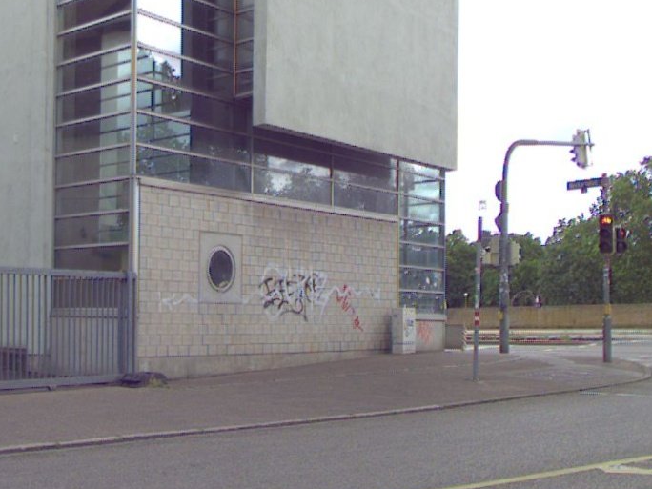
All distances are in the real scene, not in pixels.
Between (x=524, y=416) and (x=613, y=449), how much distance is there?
2576mm

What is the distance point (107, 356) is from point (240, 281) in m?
3.77

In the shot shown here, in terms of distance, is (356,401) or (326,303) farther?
(326,303)

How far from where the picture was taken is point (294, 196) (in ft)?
70.5

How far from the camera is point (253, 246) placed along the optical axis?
66.6ft

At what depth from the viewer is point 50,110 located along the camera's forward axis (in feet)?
61.1

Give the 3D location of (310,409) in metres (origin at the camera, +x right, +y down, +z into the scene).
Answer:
(-0.23, 2.19, 13.06)

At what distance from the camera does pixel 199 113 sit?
20.3 metres

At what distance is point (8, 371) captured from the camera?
666 inches

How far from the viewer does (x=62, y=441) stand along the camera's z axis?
9.62 meters

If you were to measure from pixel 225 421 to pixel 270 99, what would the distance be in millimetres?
8839

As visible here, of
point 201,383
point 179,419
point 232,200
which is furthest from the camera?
point 232,200

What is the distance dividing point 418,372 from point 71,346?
6.62m

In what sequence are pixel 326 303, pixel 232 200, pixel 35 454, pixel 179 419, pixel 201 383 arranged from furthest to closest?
pixel 326 303 → pixel 232 200 → pixel 201 383 → pixel 179 419 → pixel 35 454

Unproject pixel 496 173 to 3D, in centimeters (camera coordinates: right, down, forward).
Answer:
(461, -189, 2805)

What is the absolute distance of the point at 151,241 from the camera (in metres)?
17.7

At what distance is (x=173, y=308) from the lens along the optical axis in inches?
714

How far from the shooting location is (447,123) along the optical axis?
83.1ft

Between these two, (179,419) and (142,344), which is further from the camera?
(142,344)

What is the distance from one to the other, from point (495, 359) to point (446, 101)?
24.6ft

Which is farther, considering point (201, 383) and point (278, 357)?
point (278, 357)

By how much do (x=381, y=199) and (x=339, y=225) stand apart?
7.37ft

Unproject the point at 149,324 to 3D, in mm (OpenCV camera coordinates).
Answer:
(-3353, 1450, 17555)
